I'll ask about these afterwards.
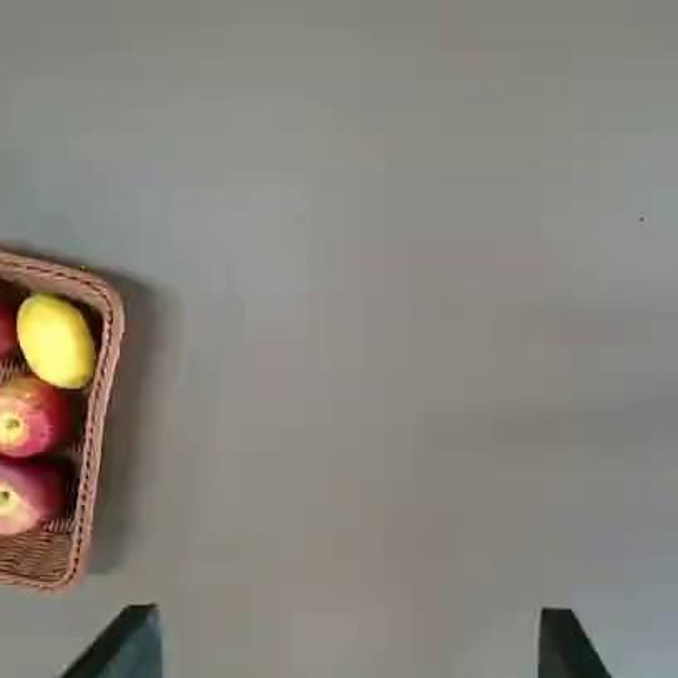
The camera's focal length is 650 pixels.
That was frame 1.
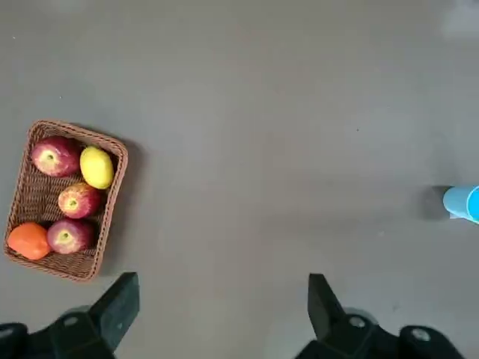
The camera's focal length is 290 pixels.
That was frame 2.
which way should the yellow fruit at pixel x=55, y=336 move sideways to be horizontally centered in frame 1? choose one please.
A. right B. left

A.

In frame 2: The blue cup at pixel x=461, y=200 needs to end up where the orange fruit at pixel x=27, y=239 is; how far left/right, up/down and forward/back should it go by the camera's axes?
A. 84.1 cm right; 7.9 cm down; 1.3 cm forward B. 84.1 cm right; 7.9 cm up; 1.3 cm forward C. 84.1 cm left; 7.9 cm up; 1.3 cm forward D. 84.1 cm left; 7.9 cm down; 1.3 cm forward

D.

